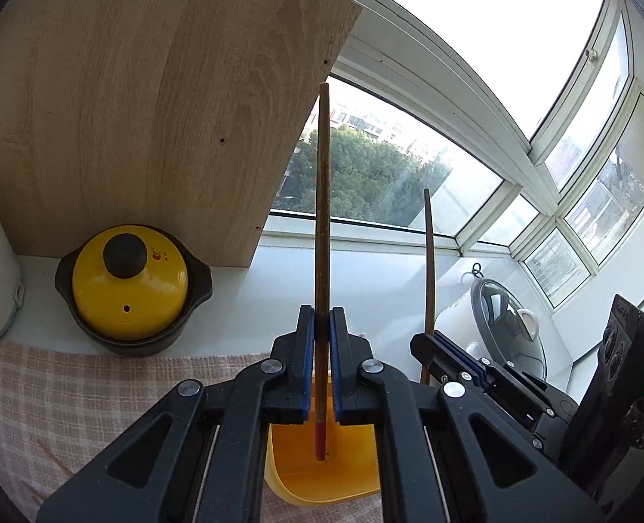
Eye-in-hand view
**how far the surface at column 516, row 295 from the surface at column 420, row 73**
105.8 centimetres

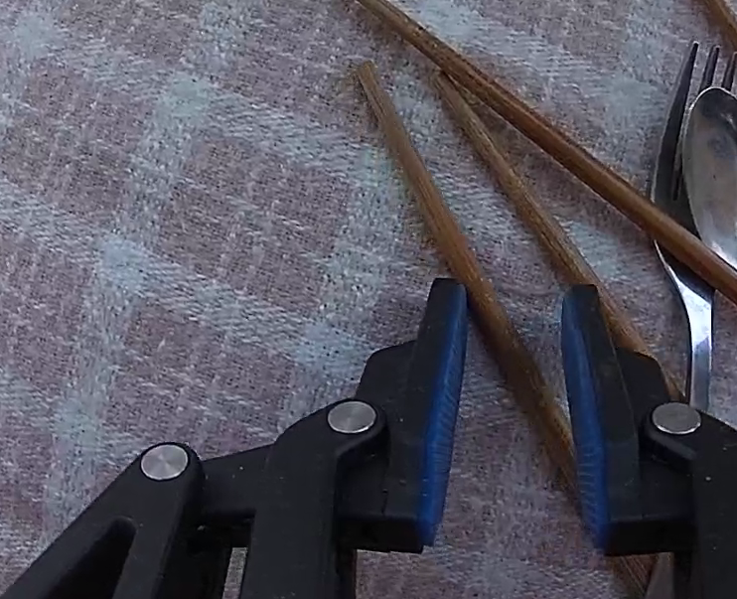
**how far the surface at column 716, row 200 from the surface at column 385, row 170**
7.8 centimetres

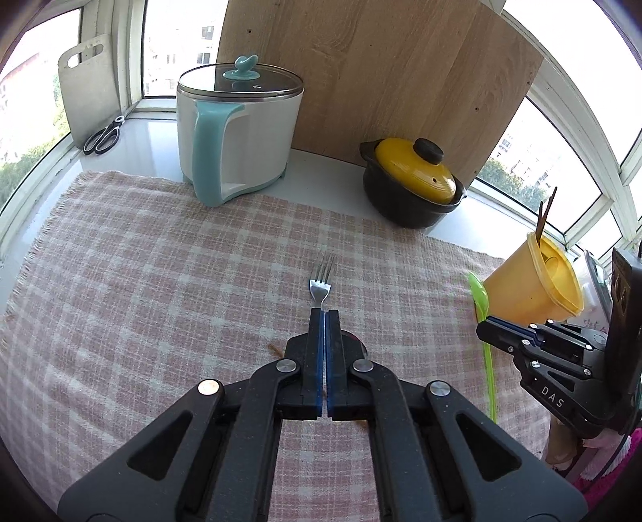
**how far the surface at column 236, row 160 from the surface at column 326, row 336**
24.4 centimetres

